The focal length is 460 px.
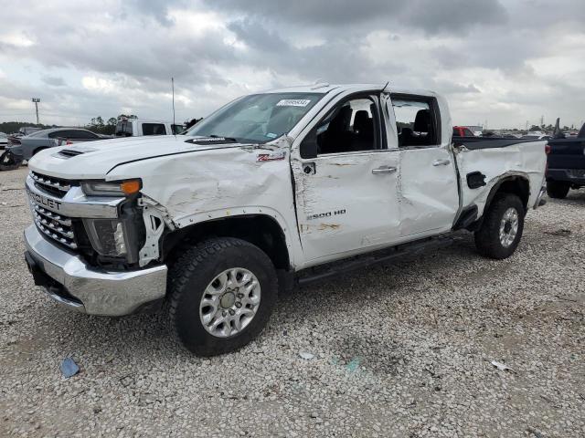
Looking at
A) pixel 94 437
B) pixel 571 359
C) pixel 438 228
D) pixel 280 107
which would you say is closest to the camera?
pixel 94 437

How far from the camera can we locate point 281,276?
3.67 m

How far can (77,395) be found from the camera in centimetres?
291

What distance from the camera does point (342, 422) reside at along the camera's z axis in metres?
2.68

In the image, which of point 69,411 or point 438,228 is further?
point 438,228

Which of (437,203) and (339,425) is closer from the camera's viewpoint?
(339,425)

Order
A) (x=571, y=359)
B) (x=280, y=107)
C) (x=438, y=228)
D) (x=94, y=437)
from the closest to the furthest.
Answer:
(x=94, y=437), (x=571, y=359), (x=280, y=107), (x=438, y=228)

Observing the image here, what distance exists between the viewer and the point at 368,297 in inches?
177

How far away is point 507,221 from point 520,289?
1136mm

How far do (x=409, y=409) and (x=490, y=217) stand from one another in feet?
10.8

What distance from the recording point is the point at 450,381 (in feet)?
10.1

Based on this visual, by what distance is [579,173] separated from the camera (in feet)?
31.3

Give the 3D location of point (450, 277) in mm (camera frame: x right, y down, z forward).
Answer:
(1746, 653, 5105)

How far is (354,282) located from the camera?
488 centimetres

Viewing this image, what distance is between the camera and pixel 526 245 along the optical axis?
6.42m

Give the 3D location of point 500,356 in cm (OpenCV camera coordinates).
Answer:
(154, 102, 341)

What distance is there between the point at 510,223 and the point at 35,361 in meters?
5.20

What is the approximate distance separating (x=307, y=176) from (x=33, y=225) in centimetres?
222

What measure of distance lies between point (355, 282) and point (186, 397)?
2423 mm

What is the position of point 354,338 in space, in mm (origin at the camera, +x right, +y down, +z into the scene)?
(490, 954, 3660)

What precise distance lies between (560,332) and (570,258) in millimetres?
2451

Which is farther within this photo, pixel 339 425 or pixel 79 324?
pixel 79 324

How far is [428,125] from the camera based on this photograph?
474cm
